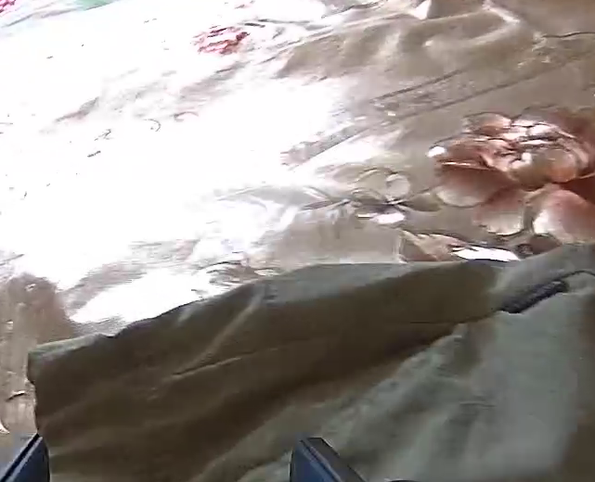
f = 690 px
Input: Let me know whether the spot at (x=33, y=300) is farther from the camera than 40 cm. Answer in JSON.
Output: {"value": false}
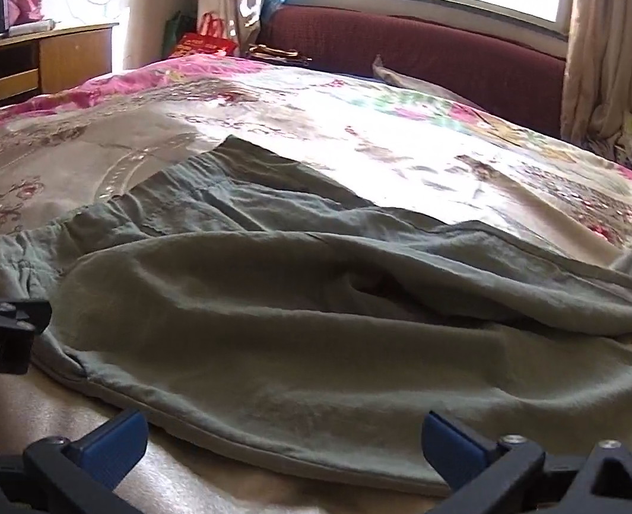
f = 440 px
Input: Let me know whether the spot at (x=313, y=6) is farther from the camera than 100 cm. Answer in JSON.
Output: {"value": true}
